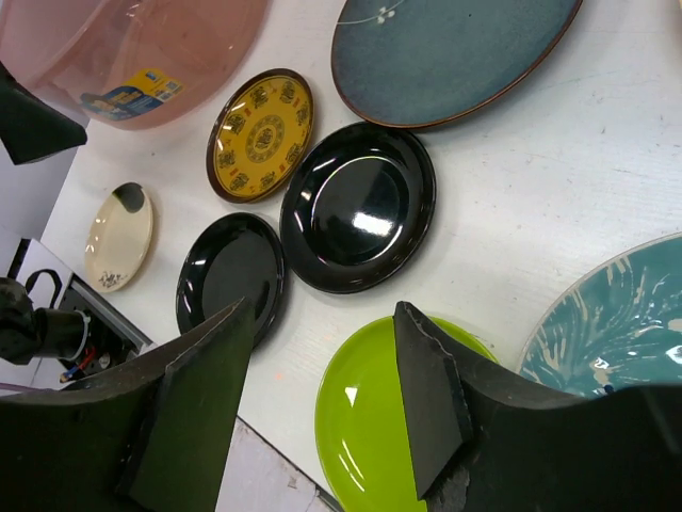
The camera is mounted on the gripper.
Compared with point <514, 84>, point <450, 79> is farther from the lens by 5 centimeters.
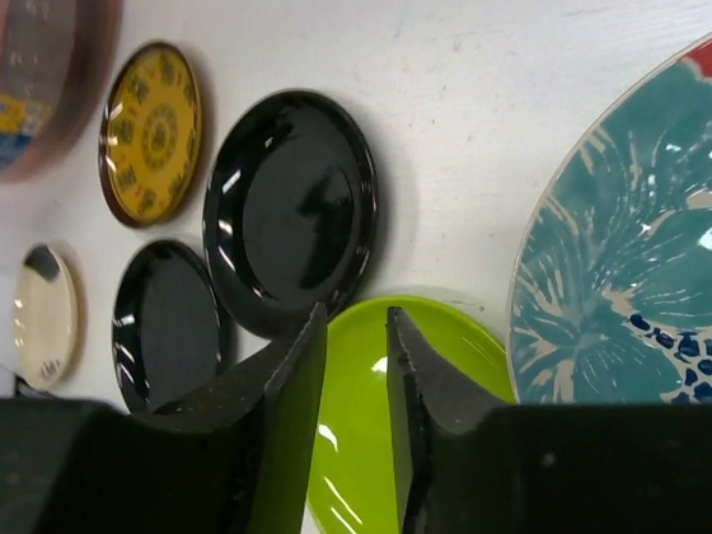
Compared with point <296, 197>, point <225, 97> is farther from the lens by 6 centimeters.
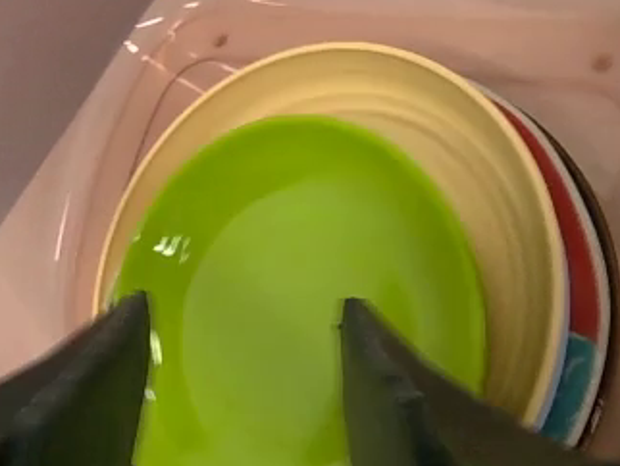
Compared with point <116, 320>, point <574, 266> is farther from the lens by 12 centimeters.
